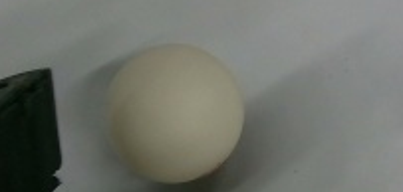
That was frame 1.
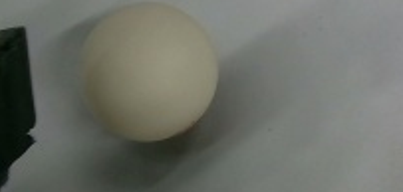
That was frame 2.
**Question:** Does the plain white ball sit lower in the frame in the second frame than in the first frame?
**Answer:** no

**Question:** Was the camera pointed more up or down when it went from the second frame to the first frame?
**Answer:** up

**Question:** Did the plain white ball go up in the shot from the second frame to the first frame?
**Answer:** no

